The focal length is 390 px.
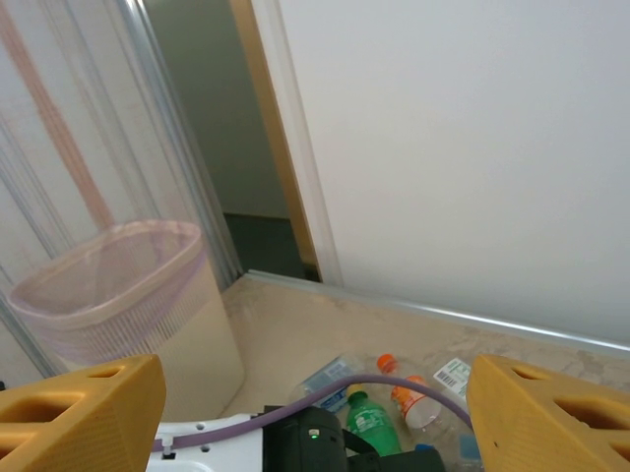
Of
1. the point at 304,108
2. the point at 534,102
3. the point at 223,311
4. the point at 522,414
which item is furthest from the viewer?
the point at 304,108

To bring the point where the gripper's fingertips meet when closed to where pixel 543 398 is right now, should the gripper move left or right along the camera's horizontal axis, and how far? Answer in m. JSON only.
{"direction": "right", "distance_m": 0.041}

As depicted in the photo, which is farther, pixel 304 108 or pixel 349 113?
pixel 304 108

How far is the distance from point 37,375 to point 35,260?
221mm

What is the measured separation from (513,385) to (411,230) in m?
0.742

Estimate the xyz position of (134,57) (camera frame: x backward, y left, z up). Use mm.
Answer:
(-823, 382, 378)

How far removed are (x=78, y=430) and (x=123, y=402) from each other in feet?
0.045

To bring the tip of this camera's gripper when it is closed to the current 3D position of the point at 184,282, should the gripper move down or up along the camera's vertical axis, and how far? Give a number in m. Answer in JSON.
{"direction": "down", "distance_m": 0.036}

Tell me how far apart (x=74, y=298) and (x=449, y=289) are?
2.320ft

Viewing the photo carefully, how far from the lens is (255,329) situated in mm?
837

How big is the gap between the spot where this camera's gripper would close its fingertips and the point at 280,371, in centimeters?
66.2

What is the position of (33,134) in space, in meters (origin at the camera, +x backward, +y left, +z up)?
(-0.691, 0.502, 0.179)

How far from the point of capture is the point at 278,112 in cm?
84.1

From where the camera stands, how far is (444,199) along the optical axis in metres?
0.719

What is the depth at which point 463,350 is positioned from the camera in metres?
0.661

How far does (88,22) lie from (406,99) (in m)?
0.628

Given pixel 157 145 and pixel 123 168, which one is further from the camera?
pixel 157 145

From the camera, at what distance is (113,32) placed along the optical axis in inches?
30.93

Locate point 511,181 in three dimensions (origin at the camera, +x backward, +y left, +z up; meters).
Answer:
(-0.634, -0.327, 0.086)

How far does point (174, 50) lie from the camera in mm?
2918

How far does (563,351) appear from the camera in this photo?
2.007 feet

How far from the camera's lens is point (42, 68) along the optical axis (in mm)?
693

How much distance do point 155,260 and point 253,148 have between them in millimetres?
2371

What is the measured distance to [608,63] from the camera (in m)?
0.494

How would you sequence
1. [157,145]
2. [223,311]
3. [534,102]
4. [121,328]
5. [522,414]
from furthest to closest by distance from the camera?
[157,145] → [223,311] → [534,102] → [121,328] → [522,414]

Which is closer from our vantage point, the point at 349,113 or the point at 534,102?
the point at 534,102

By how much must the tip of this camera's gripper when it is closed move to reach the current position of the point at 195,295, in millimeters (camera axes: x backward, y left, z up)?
(-482, 175, -58)
